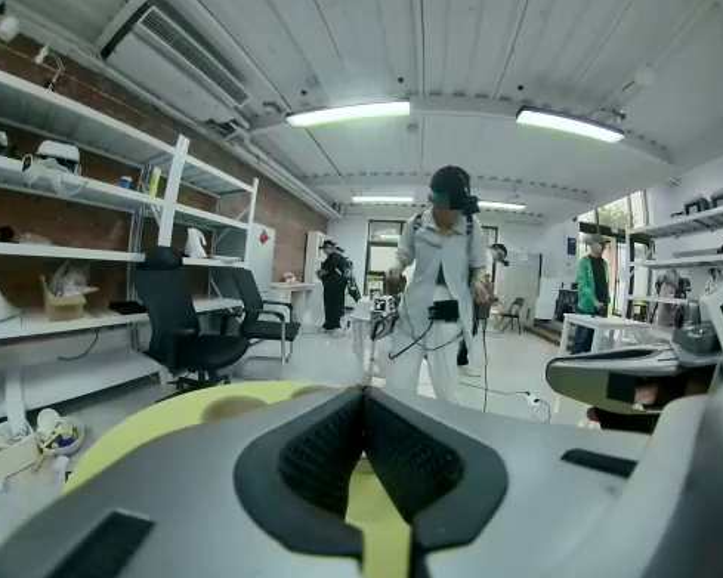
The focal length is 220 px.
- Which of the two, pixel 294,77 or pixel 365,150, is further from the camera? Format: JSON
- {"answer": "pixel 365,150"}
- i need the depth for pixel 358,269
[meters] Format: JSON
- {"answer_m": 5.55}
- camera to pixel 342,68 longer than camera to pixel 352,150? Format: JSON
- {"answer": false}
- What is the true 3D distance from pixel 294,77 to pixel 358,269 in meters? Format: JSON
- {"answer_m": 4.25}
- So how far away from us is pixel 300,178 in this picture in meters? Format: JSON
- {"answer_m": 4.30}
- What's the range from the camera to pixel 380,185 in meters? Format: JSON
- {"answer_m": 4.05}
